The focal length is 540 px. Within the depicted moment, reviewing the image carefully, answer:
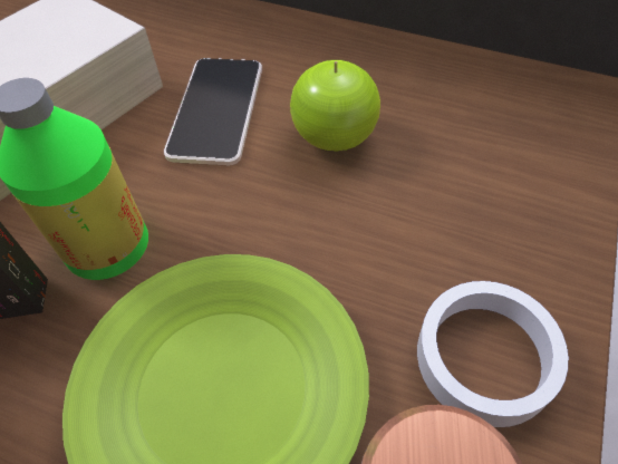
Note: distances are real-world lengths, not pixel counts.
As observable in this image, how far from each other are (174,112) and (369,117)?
0.20 meters

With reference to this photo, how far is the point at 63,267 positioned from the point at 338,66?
10.84 inches

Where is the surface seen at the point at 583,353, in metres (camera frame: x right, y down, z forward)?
(0.193, 0.085, 0.371)

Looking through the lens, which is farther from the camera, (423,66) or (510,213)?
(423,66)

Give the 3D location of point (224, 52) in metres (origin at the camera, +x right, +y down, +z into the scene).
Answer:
(-0.091, -0.194, 0.581)

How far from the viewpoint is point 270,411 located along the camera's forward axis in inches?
13.84

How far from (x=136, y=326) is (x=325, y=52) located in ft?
1.16

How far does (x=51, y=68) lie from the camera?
0.46m

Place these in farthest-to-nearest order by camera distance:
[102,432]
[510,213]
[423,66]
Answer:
[423,66], [510,213], [102,432]

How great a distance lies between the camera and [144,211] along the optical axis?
45.7 cm

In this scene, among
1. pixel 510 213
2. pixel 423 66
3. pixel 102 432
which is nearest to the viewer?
pixel 102 432

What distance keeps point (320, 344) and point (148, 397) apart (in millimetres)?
119

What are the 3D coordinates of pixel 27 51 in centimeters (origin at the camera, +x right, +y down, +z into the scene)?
(-24.7, -15.9, 47.6)

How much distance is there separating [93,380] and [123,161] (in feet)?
0.70

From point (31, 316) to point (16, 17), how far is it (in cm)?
29.3

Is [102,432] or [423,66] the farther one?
[423,66]

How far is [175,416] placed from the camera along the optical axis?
1.153ft

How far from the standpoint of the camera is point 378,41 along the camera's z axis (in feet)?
1.92

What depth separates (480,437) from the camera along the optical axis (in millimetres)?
236

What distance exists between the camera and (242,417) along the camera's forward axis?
35.0cm

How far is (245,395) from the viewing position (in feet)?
1.18

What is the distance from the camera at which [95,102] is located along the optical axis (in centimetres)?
49.3
